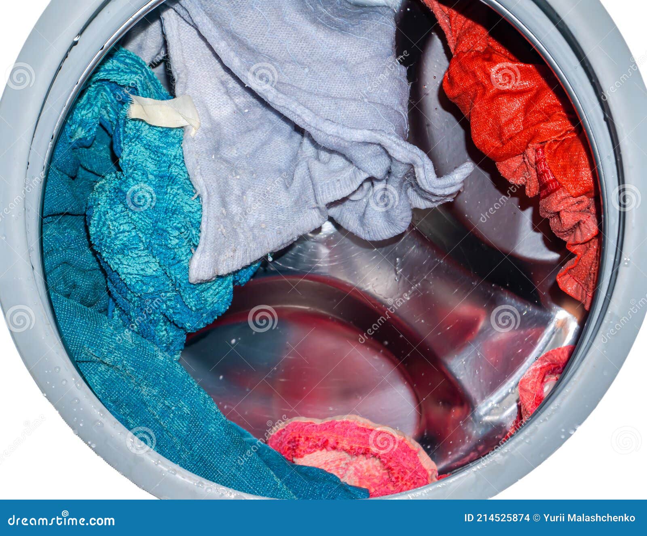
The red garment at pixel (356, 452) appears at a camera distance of 56.7 centimetres.
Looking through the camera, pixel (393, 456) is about 56.1 centimetres away.
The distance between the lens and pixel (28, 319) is 43.1 centimetres.
